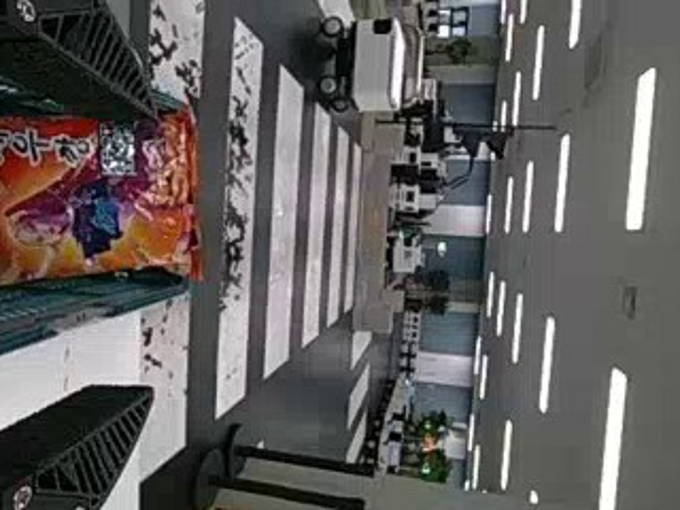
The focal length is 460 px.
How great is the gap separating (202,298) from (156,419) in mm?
628

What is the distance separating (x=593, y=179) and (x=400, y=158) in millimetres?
4533

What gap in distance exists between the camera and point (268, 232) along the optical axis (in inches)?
126.51

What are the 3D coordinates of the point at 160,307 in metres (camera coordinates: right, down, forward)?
(-0.791, 0.230, 2.006)

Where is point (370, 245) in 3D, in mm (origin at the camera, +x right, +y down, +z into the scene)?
(470, -148, 7175)

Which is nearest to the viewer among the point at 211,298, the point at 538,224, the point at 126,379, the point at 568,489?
the point at 126,379

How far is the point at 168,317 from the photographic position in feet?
6.804

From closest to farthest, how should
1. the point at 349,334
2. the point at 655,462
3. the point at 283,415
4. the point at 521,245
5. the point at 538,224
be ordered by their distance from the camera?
the point at 655,462, the point at 283,415, the point at 349,334, the point at 538,224, the point at 521,245

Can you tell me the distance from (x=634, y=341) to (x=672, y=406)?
71.2cm

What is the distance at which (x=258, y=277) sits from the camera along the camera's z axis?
3.098 meters

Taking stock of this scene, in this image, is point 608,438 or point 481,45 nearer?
point 608,438

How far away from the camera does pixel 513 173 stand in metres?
9.972

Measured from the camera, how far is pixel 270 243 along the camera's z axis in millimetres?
3290

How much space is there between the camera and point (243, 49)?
2613mm

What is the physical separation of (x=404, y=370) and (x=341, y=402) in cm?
875.4

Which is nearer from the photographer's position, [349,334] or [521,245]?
[349,334]

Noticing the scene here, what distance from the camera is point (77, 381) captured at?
0.561 metres

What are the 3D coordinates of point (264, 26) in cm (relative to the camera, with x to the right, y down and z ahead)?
(-47.8, -144.5, 288.0)

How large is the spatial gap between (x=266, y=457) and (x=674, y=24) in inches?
163.56

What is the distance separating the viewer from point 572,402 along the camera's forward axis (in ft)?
16.362

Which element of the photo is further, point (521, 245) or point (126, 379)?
point (521, 245)

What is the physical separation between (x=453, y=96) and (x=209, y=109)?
13.032 m

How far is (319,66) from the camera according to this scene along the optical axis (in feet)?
13.659
